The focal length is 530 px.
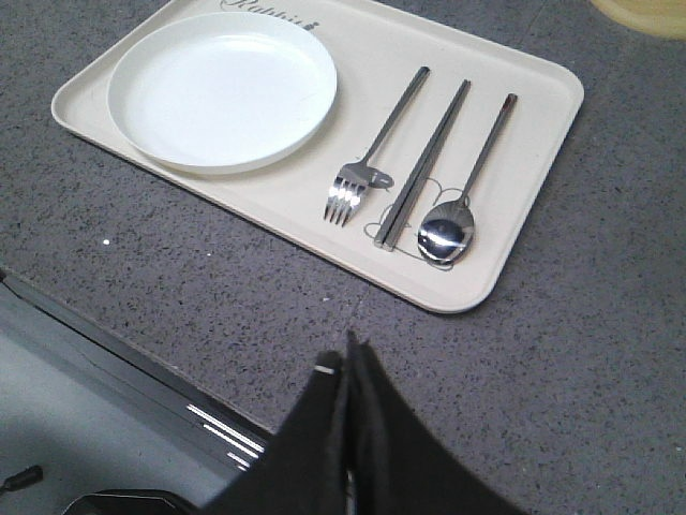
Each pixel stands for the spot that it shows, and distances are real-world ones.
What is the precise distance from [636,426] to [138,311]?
1.015 ft

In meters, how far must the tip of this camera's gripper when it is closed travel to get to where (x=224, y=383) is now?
0.222

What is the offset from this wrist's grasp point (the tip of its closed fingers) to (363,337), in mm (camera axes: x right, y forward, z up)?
(12, 219, -27)

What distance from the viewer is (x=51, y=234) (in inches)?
14.81

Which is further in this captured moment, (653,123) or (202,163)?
(653,123)

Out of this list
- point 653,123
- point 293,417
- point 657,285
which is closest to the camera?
point 293,417

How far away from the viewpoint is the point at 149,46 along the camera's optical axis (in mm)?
461

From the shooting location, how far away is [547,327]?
13.31 inches

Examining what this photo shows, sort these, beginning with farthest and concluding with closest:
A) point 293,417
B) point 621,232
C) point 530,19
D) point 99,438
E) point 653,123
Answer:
point 99,438 > point 530,19 > point 653,123 > point 621,232 > point 293,417

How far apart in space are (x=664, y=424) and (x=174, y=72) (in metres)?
0.443

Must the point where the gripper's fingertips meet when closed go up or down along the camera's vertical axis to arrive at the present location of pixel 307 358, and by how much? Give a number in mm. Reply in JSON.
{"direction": "down", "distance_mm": 39}

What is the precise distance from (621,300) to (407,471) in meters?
0.329

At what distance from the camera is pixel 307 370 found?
0.324m

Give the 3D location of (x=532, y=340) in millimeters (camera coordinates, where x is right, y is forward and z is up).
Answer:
(121, 334, -60)

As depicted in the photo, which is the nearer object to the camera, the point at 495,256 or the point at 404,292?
the point at 404,292

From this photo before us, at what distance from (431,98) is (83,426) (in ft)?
3.471

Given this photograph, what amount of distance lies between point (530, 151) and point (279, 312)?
23.4cm

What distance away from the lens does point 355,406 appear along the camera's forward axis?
0.089 meters

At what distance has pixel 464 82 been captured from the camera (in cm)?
45.6

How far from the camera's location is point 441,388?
31.7cm

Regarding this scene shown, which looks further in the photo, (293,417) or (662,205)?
(662,205)

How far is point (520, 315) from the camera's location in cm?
34.3

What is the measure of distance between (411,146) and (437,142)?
21 millimetres

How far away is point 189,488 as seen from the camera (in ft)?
3.493

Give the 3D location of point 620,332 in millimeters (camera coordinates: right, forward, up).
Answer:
(177, 337, -55)

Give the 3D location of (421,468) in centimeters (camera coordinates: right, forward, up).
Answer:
(1.1, 7.0, -2.9)

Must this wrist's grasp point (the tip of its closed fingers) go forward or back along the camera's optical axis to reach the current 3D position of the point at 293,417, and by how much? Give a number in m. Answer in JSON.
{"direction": "back", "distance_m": 0.032}
